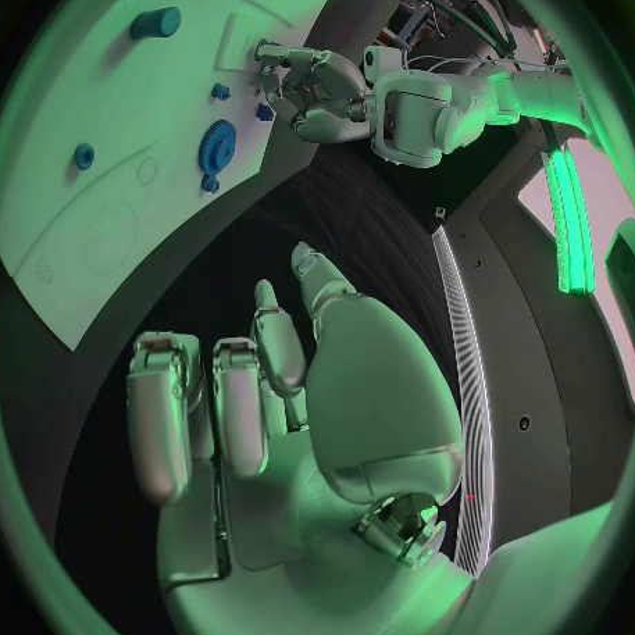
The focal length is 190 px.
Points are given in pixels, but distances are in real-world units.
The direct distance between the point at (159, 268) and the point at (160, 271) works out to 0.3 inches.
Between the point at (466, 241) and the point at (239, 147), the object deeper in the scene is the point at (466, 241).
The depth of the point at (462, 299) is 58.3 inches.
Between the point at (453, 289) and the point at (160, 271), the lens is nearest to the point at (160, 271).
Between the point at (273, 149) and the point at (159, 268), the lens is nearest to the point at (159, 268).
The point at (453, 289) and the point at (466, 241) sit about 25.0 inches from each other.
